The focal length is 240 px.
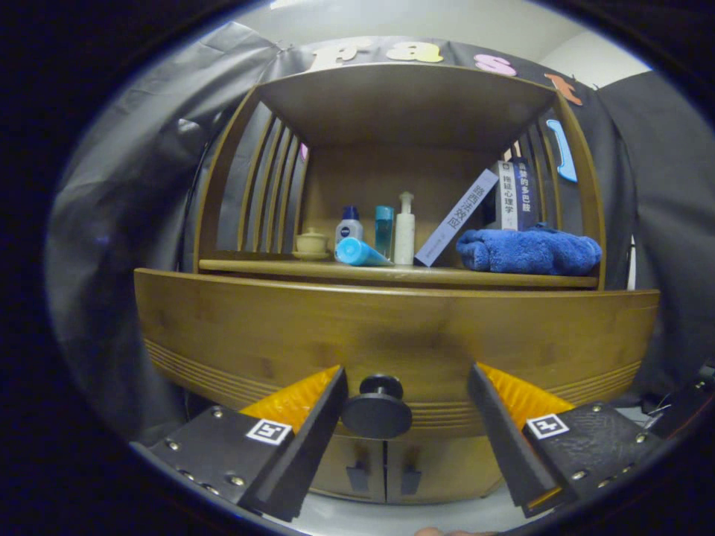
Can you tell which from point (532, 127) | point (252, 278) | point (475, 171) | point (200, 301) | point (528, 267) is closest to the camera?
point (200, 301)

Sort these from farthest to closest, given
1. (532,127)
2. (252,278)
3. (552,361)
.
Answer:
(532,127) > (252,278) > (552,361)

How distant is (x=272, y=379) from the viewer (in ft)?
0.528

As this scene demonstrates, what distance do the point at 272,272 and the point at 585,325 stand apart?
1.018 feet

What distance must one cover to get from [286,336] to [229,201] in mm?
659

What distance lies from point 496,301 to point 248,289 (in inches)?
6.70

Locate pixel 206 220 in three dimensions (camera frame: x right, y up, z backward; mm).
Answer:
(-226, 79, -303)

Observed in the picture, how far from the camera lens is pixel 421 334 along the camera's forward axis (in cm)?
14.3

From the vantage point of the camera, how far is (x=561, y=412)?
52mm

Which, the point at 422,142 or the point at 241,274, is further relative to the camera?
the point at 422,142

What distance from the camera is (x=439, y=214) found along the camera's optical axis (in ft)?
1.884

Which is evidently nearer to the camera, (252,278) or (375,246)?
(252,278)

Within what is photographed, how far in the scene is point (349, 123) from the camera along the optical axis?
0.482 meters

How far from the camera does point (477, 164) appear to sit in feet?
1.795

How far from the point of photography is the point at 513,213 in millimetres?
380

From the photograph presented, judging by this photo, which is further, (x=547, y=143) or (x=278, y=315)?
(x=547, y=143)

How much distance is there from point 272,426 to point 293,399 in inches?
1.31

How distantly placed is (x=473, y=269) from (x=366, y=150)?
0.514m

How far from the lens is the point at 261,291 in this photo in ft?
0.536

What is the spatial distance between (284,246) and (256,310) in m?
0.428

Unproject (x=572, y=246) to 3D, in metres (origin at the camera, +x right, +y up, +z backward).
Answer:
(0.239, 0.033, -0.196)

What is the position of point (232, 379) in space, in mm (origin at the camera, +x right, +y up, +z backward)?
(-113, -104, -168)

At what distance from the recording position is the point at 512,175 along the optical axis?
14.86 inches
